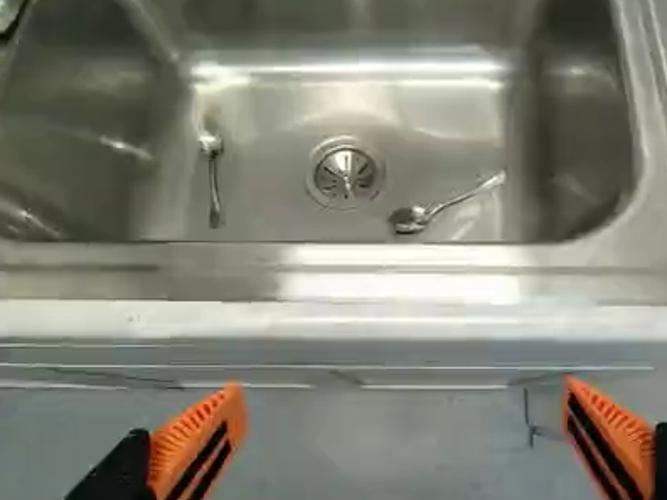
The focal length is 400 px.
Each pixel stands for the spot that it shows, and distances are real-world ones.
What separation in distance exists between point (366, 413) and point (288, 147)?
29.39 inches

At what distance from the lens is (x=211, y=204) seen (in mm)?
574

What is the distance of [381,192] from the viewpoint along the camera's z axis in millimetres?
537

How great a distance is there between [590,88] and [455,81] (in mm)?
237

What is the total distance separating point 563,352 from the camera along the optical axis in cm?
26.2

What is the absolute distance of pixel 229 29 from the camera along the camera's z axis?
24.12 inches

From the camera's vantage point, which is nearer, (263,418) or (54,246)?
(54,246)

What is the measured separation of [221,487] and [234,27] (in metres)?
1.022

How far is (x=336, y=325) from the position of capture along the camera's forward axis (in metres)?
0.268

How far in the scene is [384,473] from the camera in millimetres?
972

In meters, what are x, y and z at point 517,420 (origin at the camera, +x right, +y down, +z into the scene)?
(0.485, 0.451, 0.959)

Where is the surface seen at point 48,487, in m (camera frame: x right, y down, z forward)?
(-0.751, 0.633, 1.115)

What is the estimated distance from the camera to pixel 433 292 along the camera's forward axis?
0.261 meters

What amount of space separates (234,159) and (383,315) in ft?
1.326

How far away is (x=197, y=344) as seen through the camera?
0.297 m

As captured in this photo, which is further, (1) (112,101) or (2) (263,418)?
(2) (263,418)

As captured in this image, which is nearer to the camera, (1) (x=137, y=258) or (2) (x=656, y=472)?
(2) (x=656, y=472)

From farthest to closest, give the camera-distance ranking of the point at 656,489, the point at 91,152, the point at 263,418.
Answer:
the point at 263,418
the point at 91,152
the point at 656,489

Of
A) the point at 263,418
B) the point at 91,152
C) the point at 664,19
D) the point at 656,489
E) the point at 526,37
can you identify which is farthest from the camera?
the point at 263,418

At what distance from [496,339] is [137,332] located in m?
0.246

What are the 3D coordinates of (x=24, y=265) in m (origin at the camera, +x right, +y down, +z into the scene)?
(-0.223, 0.014, 0.332)

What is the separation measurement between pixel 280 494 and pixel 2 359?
33.26 inches

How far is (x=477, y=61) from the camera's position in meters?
0.563
